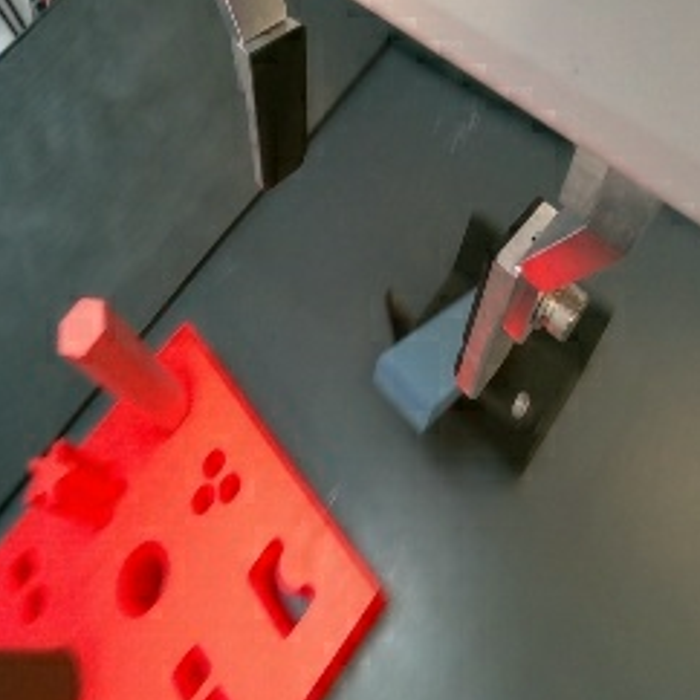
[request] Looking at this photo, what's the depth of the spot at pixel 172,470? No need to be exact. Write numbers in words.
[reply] Thirty-four centimetres
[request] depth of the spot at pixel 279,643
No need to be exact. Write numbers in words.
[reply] Twenty-eight centimetres
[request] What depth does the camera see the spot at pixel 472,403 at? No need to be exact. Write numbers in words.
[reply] Thirty-two centimetres
